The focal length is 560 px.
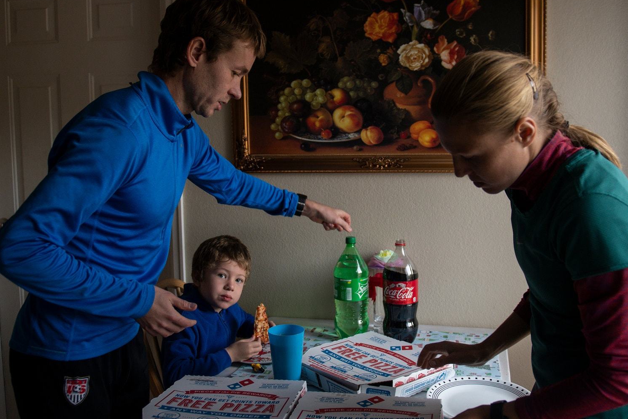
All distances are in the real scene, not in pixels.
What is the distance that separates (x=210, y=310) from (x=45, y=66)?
1.42 metres

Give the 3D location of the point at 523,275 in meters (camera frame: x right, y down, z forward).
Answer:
(0.78, 0.25, 2.07)

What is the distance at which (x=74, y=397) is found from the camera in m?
1.21

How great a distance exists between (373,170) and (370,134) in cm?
13

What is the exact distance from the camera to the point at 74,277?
3.55 feet

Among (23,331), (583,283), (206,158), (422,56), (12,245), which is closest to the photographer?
(583,283)

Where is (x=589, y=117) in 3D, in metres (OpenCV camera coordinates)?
(0.95, -0.32, 1.93)

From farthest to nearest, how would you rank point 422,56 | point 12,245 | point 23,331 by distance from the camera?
1. point 422,56
2. point 23,331
3. point 12,245

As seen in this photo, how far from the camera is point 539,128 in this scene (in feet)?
3.03

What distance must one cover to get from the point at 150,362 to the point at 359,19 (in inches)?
55.7

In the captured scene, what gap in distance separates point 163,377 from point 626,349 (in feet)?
3.77

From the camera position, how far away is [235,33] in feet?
4.35

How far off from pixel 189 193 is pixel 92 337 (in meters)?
1.11

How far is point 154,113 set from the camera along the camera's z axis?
127 cm

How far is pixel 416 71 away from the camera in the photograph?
6.67 ft

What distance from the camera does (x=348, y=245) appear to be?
6.52 ft

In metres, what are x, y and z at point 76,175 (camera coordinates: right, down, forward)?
(-0.46, -0.07, 1.08)

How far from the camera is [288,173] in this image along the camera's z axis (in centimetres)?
220

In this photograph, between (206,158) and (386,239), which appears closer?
(206,158)

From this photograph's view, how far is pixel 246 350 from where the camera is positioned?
1.52 m

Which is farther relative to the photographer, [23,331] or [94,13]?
[94,13]

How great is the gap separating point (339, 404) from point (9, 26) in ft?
7.51

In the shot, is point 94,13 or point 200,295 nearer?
point 200,295
